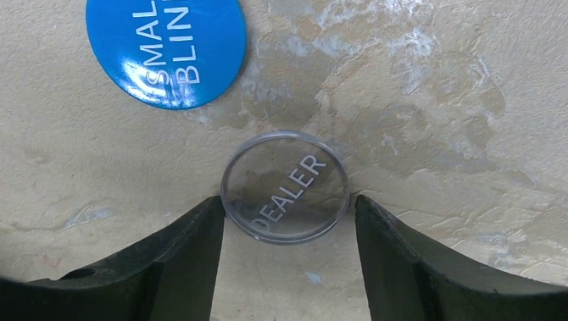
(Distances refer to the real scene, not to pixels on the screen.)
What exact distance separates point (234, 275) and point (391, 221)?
0.087 metres

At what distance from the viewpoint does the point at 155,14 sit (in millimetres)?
114

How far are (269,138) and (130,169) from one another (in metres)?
0.056

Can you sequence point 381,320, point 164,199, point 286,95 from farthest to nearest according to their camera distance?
point 164,199 > point 286,95 > point 381,320

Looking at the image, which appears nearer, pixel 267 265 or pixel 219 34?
pixel 219 34

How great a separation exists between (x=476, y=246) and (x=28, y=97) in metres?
0.189

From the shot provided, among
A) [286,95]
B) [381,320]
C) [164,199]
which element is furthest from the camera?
[164,199]

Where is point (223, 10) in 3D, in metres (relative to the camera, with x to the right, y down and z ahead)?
(-0.018, -0.046, 0.113)

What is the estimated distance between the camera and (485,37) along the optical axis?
0.119m

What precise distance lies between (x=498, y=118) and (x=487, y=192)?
0.032 m

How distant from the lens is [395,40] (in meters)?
0.120

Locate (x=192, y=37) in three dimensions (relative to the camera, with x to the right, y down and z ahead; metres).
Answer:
(-0.029, -0.039, 0.117)

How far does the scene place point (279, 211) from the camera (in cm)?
15.3

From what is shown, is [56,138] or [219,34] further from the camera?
[56,138]

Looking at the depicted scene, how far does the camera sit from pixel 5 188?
152 millimetres

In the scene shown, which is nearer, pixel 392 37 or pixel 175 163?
pixel 392 37

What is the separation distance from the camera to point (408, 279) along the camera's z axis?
85 mm

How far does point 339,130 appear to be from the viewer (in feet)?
0.446

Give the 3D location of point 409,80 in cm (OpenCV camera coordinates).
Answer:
(4.3, -2.8, 12.6)

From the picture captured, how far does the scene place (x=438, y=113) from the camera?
13.2cm

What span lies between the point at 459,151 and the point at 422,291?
79mm

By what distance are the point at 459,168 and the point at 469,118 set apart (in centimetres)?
2.1

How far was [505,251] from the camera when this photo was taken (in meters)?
0.160
